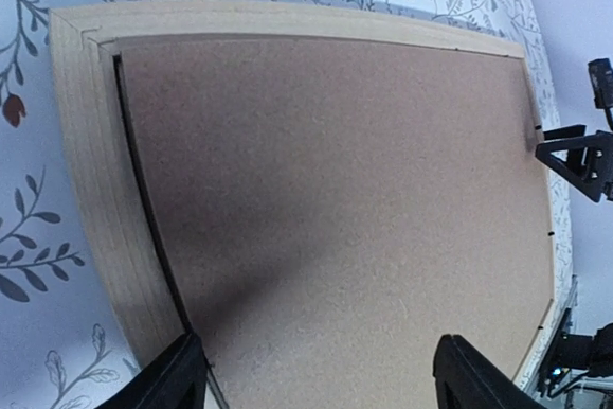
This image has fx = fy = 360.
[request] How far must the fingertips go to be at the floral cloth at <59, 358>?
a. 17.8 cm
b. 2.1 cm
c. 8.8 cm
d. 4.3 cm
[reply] c
